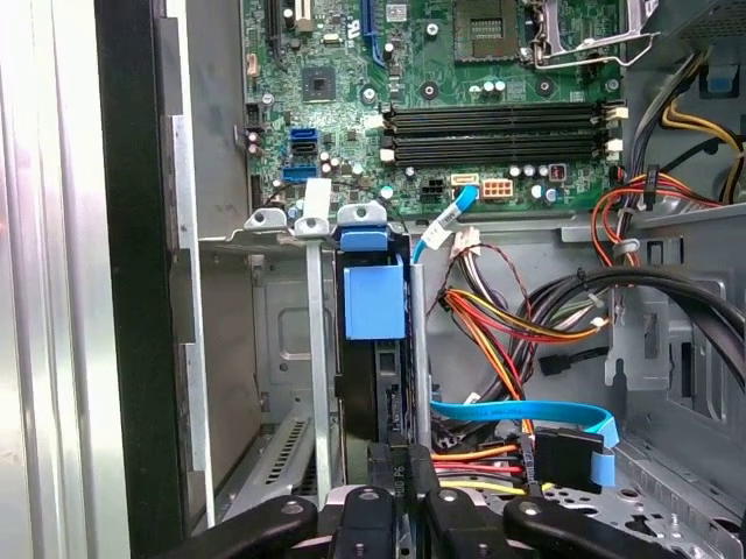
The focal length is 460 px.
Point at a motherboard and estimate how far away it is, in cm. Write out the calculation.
Pixel: (408, 101)
Endpoints: (246, 109), (618, 109)
Span in the image = 618 - 246 = 372 px
Physical span ≈ 23.2 cm
Depth = focal length * physical span / span in the image = 460 * 23.2 / 372 = 28.7 cm
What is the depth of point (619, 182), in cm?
29.7
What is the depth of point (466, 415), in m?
0.213
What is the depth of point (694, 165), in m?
0.308
